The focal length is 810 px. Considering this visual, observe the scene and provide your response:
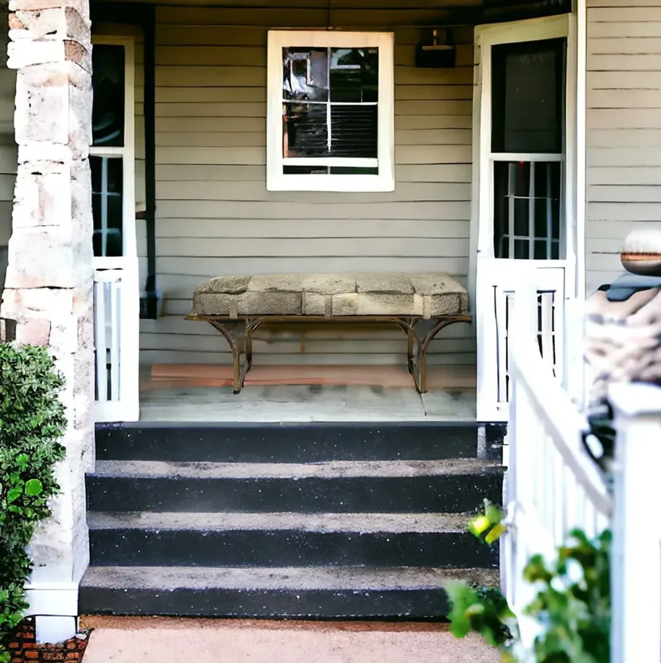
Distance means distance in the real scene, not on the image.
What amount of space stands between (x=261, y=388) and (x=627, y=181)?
2.51 m

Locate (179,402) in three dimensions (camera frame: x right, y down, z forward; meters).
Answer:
(-0.88, 0.41, 4.72)

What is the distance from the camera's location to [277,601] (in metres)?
3.33

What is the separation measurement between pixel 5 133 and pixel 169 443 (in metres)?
1.90

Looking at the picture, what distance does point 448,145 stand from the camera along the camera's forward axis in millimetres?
5680

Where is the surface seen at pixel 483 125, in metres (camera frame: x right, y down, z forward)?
(0.98, -1.31, 5.15)

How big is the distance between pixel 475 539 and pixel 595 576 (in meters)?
1.89

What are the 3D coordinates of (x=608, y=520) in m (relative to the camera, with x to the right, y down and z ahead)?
(0.54, 0.37, 1.58)

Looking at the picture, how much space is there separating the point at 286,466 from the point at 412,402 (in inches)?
45.0

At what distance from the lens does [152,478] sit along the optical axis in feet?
12.1

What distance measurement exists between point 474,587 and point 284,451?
110 centimetres

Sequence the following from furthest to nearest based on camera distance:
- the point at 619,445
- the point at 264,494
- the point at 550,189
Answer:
the point at 550,189, the point at 264,494, the point at 619,445

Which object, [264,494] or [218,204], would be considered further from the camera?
[218,204]

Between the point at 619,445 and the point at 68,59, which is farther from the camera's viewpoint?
the point at 68,59

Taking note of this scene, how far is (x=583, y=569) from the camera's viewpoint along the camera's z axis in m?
1.65

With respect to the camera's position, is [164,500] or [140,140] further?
[140,140]

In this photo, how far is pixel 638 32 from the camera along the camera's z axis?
447 cm

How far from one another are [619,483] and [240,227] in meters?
4.63

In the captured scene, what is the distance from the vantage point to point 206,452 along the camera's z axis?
12.7 feet

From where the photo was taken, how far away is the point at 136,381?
4016 millimetres

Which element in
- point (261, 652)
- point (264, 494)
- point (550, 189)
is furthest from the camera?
point (550, 189)

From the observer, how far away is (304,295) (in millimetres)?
4980

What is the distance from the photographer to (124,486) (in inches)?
145
